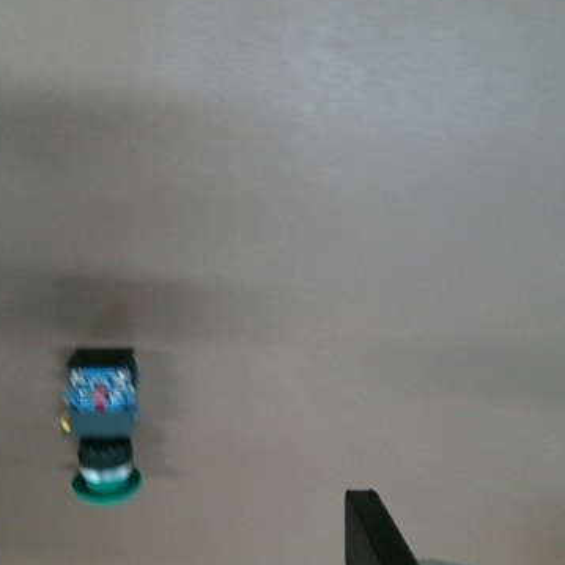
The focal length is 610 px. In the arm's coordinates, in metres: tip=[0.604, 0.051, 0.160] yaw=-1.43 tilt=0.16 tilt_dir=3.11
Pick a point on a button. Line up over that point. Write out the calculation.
Button: at (104, 438)
Going straight down, the gripper lands at: (190, 314)
Error right in the image ~ -0.044 m
Error up in the image ~ -0.058 m
Image right, in the arm's axes = (cos(yaw), sin(yaw)) = (cos(-1.43), sin(-1.43)) = (0.140, -0.990)
Image up, in the arm's axes = (-sin(yaw), cos(yaw)) = (0.990, 0.140)
Move = error right * image right + error up * image up = -0.044 * (0.140, -0.990) + (-0.058) * (0.990, 0.140) = (-0.064, 0.035) m
Target = tip + move = (0.604, 0.051) + (-0.064, 0.035) = (0.540, 0.086) m
Length of the move = sqrt((-0.064)**2 + 0.035**2) = 0.073 m
Lined up already (within 0.02 m)? 0.073 >= 0.02, so no
